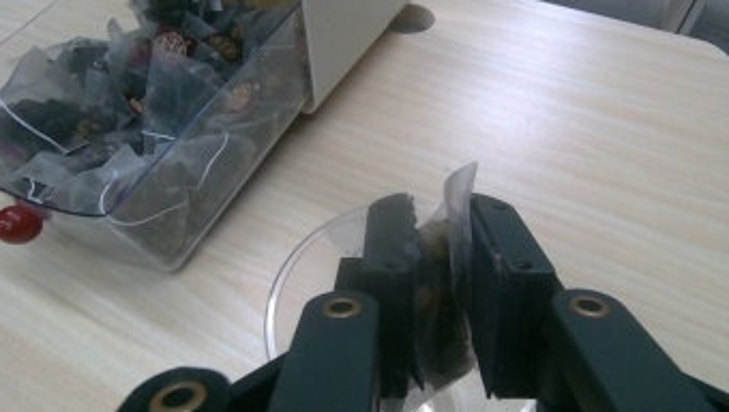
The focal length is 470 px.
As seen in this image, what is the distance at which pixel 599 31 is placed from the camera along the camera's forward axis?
365mm

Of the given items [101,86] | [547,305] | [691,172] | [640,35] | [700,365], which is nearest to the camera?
[547,305]

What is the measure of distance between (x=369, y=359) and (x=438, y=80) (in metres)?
0.29

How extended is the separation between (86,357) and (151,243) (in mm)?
57

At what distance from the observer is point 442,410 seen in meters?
0.18

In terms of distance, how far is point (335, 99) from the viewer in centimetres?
31.2

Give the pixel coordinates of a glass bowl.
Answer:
(299, 273)

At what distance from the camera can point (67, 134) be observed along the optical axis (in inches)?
8.90

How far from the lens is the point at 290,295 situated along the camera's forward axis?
8.85 inches

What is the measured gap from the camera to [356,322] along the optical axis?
2.66 inches

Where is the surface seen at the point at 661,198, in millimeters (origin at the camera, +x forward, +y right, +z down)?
(259, 173, -4)

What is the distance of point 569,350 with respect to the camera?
6.2 centimetres

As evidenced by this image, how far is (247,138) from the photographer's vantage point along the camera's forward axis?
23.7 cm

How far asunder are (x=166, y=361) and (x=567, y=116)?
0.27m

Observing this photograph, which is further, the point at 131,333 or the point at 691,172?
the point at 691,172

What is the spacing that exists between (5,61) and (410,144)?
0.21m

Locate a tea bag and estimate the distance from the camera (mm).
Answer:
[444, 286], 93 mm

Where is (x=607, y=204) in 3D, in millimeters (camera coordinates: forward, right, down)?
(257, 139, -1)

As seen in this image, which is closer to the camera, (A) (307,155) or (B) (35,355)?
(B) (35,355)
